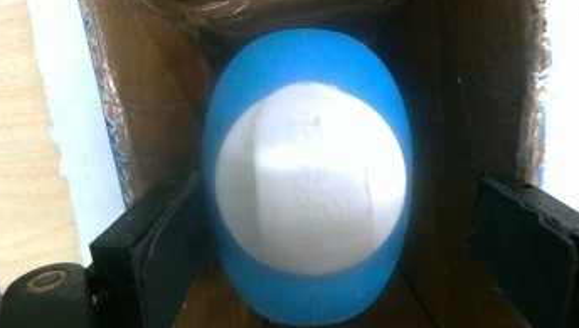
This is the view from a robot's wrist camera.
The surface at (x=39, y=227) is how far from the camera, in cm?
It's 28.9 cm away.

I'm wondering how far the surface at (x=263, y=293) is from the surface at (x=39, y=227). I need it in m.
0.277 m or so.

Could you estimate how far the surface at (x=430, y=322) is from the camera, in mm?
The depth is 170 mm.

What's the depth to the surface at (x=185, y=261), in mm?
Depth: 82 mm.

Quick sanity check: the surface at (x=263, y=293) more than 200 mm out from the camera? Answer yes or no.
No.

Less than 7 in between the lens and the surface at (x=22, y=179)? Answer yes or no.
No.

